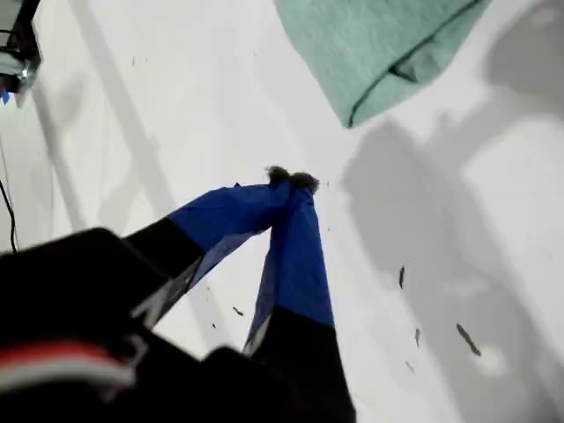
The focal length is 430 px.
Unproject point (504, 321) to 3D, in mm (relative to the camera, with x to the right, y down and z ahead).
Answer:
(107, 52, 207)

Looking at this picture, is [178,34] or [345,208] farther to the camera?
[178,34]

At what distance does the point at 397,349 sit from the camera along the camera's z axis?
0.246 m

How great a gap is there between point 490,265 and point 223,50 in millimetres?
222

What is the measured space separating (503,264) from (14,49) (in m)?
0.578

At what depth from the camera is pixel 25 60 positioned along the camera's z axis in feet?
1.758

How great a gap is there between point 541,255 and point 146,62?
327mm

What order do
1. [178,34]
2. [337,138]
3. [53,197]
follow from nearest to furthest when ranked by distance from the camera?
[337,138] → [178,34] → [53,197]

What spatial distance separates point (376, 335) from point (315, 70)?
159mm

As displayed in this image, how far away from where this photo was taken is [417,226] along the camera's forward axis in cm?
22.8

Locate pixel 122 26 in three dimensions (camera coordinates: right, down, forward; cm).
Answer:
(-14.2, -16.6, 39.2)

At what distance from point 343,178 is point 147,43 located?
0.225 metres

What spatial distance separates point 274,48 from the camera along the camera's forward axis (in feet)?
0.906

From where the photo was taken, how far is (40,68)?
518 mm

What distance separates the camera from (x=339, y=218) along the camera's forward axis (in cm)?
25.9

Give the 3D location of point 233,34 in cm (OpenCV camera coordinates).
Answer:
(-3.1, -12.2, 30.0)

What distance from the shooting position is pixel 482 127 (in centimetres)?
20.2

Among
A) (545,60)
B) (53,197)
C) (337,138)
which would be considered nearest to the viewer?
(545,60)

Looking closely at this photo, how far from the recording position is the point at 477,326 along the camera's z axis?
0.215 m

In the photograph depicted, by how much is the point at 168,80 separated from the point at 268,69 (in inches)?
4.37

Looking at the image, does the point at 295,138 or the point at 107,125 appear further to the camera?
the point at 107,125

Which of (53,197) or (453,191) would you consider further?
(53,197)

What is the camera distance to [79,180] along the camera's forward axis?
18.95 inches
